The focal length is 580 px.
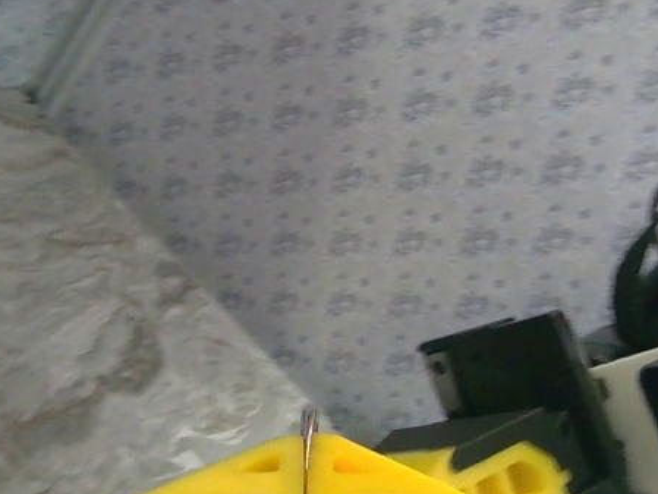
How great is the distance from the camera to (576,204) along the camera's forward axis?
69.8 centimetres

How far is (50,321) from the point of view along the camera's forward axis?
544mm

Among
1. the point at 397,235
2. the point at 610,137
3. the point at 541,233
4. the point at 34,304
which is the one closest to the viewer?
the point at 34,304

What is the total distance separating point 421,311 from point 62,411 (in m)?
0.464

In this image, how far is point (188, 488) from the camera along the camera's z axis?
0.071m

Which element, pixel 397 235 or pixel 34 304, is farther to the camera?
pixel 397 235

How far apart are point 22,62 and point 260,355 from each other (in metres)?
0.526

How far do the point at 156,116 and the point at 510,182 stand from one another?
49.3 centimetres

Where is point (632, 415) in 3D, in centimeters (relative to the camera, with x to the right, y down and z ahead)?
(9.2, 5.1, 17.9)

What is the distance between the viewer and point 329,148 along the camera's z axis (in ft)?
2.497

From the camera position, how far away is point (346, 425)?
84.5 centimetres

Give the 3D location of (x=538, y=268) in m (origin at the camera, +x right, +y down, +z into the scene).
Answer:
(0.259, 0.027, 0.727)

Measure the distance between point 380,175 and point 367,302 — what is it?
17.6 centimetres

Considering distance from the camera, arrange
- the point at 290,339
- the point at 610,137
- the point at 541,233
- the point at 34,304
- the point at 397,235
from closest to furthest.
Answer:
the point at 34,304, the point at 610,137, the point at 541,233, the point at 397,235, the point at 290,339

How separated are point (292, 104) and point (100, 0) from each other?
30.6cm

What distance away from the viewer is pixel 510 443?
0.164 m

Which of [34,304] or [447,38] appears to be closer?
[34,304]

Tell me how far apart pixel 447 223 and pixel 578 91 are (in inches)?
8.32

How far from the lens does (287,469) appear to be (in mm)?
77

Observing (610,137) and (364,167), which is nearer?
(610,137)

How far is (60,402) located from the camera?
492mm

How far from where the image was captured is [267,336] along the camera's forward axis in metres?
0.848

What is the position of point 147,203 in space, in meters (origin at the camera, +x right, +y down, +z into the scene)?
(-0.274, -0.066, 0.853)
